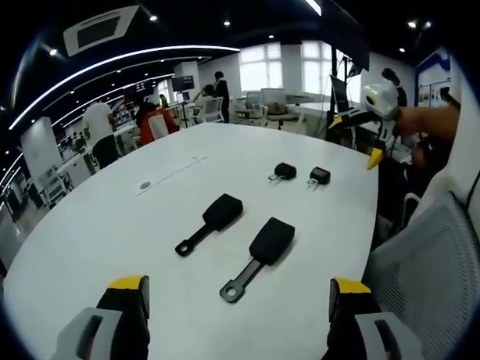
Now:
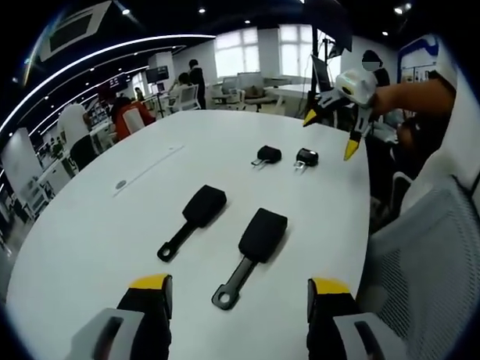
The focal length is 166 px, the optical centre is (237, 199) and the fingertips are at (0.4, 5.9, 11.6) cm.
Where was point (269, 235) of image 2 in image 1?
[277, 242]
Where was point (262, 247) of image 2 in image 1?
[270, 251]
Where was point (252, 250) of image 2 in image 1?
[260, 253]
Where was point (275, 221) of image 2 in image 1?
[284, 229]
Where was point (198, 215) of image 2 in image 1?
[215, 218]
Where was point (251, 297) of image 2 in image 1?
[256, 293]
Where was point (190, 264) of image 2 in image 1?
[204, 260]
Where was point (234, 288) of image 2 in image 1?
[242, 284]
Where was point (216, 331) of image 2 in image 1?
[220, 322]
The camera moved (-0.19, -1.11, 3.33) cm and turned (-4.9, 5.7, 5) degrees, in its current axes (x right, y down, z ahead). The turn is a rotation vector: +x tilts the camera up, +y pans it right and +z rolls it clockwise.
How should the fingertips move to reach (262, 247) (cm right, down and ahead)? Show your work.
Same point in image 1: (270, 251)
Lens distortion: small
With the camera's turn undone = (270, 251) rotated by (4.9, -5.7, -5) degrees = (256, 233)
Disparity in y = 233 - 247 = -14 px
Pixels from centre = 233 - 199 = 34 px
Depth = (focal length * move down - pixels from centre * move ahead) / disparity = (166 * (-1.11) - 34 * 3.33) / (-14) = (-184.26 - 113.22) / (-14) = -297.48 / (-14) = 21.2 cm
Right of the camera ≈ 3.3 cm
Down from the camera ≈ 6.4 cm
Offset = (right, down, depth) - fingertips = (3.3, 6.4, 21.2) - (0.4, 5.9, 11.6) = (2.9, 0.5, 9.6) cm
Between the fingers? no
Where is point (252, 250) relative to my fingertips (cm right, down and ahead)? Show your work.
Same point in image 1: (260, 253)
Lens distortion: small
With the camera's turn undone = (260, 253) rotated by (4.9, -5.7, -5) degrees = (247, 236)
Disparity in y = 236 - 250 = -14 px
Pixels from centre = 236 - 199 = 37 px
Depth = (focal length * move down - pixels from centre * move ahead) / disparity = (166 * (-1.11) - 37 * 3.33) / (-14) = (-184.26 - 123.21) / (-14) = -307.47 / (-14) = 22.0 cm
Right of the camera ≈ 2.0 cm
Down from the camera ≈ 7.1 cm
Offset = (right, down, depth) - fingertips = (2.0, 7.1, 22.0) - (0.4, 5.9, 11.6) = (1.6, 1.2, 10.4) cm
Between the fingers? no
